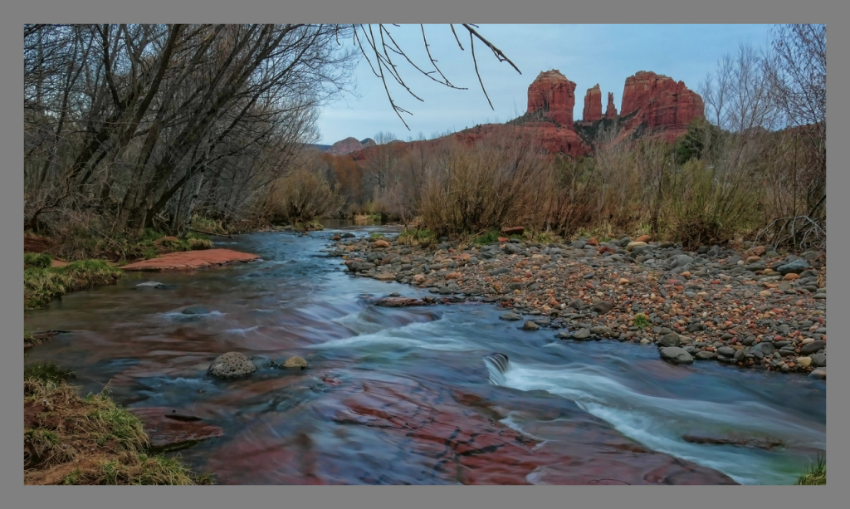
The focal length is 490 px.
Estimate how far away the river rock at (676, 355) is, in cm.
466.0
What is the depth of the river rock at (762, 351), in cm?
454.3
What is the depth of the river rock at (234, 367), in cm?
384.2
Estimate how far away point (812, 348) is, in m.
4.37
